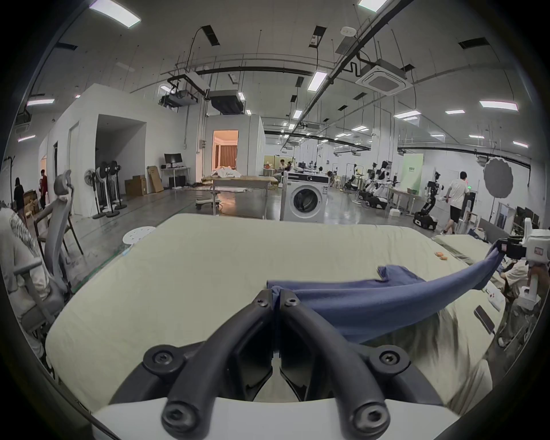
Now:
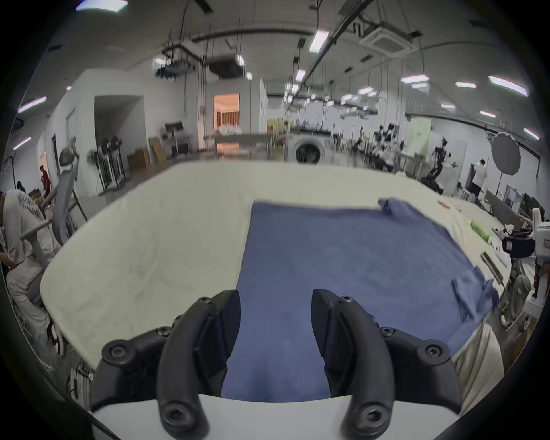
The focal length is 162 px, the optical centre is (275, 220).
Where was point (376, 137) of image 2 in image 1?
[370, 175]
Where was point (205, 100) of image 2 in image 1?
[205, 134]
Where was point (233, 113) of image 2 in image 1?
[231, 147]
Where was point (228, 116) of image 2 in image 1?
[226, 149]
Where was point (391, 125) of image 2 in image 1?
[384, 163]
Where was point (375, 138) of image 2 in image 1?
[368, 175]
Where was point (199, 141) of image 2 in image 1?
[197, 174]
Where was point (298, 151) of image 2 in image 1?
[295, 197]
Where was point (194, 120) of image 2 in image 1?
[193, 153]
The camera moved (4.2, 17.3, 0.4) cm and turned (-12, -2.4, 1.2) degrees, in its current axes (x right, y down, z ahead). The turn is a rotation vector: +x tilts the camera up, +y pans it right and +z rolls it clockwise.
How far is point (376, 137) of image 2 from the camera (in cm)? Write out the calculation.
In image 1: (370, 175)
Lens distortion: too large to triangulate
Depth ≈ 481.6 cm
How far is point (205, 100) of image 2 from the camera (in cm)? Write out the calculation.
In image 1: (205, 134)
Lens distortion: too large to triangulate
Depth ≈ 518.4 cm
